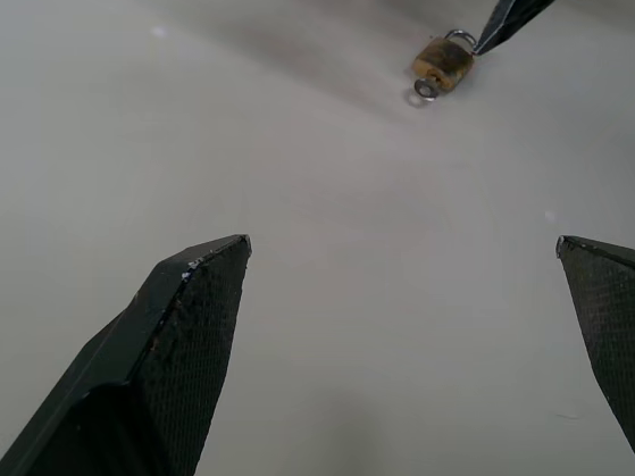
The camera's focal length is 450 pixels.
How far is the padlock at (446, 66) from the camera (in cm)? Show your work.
Physical span ≈ 2.3 cm
Edge pixels: (425, 48), (461, 80)
Span in pixels = √((461 − 425)² + (80 − 48)²) = 48 px
Depth = focal length × physical span / span in pixels = 450 × 2.3 / 48 = 21.6 cm
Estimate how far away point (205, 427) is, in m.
0.074
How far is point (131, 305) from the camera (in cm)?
6.6
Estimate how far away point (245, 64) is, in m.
0.198
